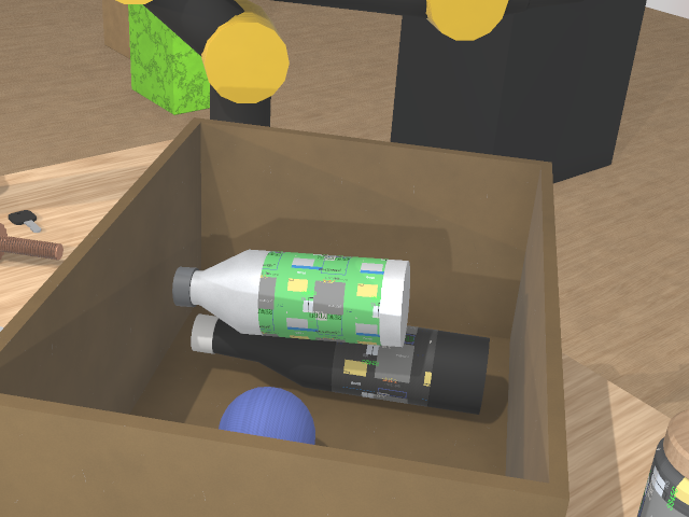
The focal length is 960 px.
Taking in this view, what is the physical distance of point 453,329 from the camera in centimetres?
85.7

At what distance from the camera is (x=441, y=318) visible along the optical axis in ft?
2.801

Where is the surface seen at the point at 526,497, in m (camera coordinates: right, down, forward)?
(0.082, 0.107, 0.434)

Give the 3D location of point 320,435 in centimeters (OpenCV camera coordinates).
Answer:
(-1.8, 13.2, 71.8)

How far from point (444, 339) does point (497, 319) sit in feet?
0.411

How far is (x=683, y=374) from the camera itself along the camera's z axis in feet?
7.141

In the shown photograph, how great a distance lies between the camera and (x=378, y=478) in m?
0.443

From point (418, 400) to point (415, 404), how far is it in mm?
12

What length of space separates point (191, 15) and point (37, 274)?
28.4 centimetres

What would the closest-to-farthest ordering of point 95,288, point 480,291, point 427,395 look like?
point 95,288
point 427,395
point 480,291

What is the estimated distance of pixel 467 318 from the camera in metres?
0.849

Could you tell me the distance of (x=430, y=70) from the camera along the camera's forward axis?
2.918m

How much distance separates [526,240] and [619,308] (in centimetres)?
170.3

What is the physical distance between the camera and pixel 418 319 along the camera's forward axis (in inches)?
33.79

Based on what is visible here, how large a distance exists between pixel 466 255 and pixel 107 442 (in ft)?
1.411

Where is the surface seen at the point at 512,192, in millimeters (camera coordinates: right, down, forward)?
(138, -54, 787)

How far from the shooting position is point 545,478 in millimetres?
457

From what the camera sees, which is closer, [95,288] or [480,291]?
[95,288]

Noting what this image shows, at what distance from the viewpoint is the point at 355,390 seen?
0.740m

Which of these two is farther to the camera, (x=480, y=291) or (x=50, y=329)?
(x=480, y=291)

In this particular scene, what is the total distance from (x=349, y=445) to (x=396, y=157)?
23.8 cm

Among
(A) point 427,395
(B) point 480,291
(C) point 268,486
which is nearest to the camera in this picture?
(C) point 268,486

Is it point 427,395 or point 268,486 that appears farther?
point 427,395
